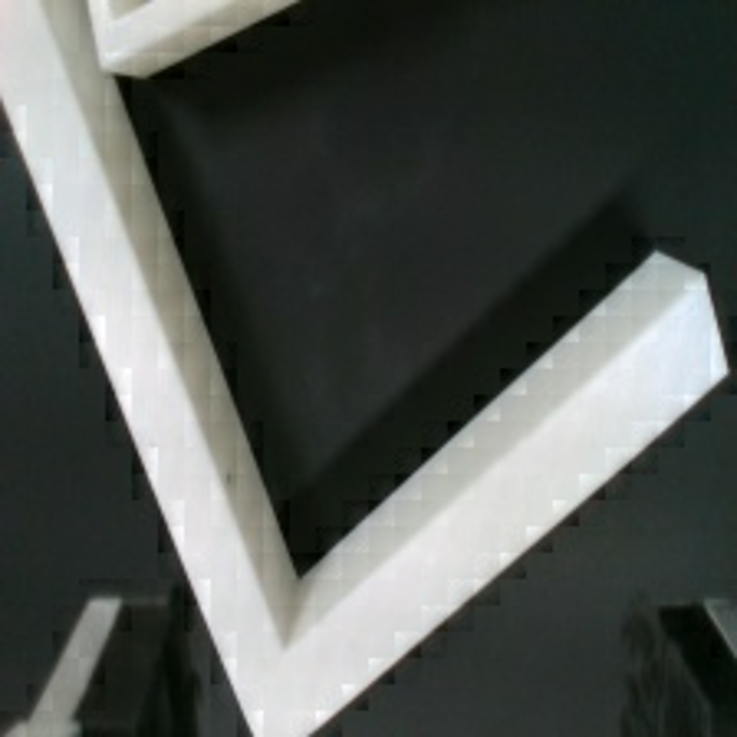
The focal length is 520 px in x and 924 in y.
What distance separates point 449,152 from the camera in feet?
0.598

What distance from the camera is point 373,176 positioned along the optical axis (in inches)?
7.23

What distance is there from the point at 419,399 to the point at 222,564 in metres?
0.077

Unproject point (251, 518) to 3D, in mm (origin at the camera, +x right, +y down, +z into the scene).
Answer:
(-43, 31, 183)

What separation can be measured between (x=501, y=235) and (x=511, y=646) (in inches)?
3.66

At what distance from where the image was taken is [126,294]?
0.162 meters

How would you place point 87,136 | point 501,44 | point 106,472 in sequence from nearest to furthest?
1. point 87,136
2. point 501,44
3. point 106,472

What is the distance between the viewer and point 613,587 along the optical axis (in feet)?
0.669

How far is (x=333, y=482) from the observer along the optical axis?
19.8cm

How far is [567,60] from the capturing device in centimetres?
17.8

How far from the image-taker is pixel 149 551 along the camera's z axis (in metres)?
0.205

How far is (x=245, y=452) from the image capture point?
191 millimetres

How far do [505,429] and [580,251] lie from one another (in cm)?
4.7

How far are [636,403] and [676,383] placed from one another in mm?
12

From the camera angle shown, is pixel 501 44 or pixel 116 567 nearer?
pixel 501 44

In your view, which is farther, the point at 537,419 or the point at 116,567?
the point at 116,567

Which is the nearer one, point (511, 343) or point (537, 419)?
point (537, 419)

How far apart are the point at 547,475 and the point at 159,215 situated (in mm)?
140

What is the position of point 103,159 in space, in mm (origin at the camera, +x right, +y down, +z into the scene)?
(-82, -35, 159)

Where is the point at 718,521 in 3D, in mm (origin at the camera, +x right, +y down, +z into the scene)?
(132, 34, 200)

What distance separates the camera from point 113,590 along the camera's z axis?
0.683ft

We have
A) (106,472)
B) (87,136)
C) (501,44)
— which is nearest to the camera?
(87,136)

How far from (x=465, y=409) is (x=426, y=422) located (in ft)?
0.049
